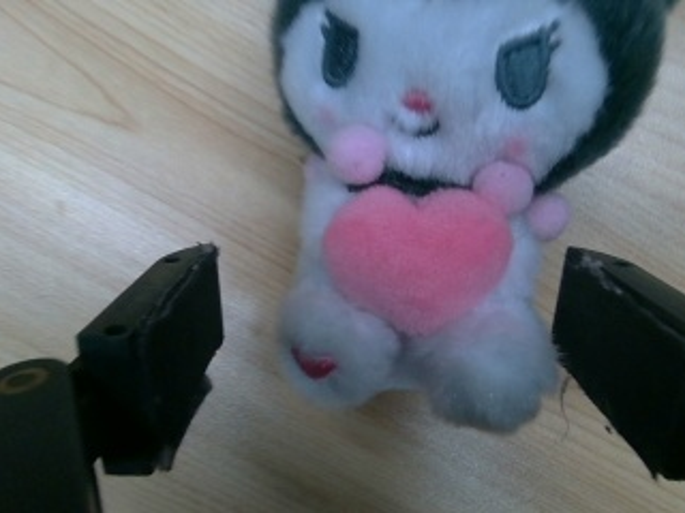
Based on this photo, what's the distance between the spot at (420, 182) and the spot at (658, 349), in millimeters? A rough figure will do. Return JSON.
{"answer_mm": 44}
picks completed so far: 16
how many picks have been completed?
16 picks
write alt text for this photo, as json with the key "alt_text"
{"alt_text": "a plush character with a pink heart on a light wooden surface, between two black gripper jaws"}
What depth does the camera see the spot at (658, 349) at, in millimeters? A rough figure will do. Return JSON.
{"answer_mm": 67}
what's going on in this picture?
a black and white plush toy with a pink heart on its front is lying on a light wood surface, with dark gripper jaws on either side of it.
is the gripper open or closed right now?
open
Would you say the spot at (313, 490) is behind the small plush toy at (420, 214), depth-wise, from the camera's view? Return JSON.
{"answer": true}
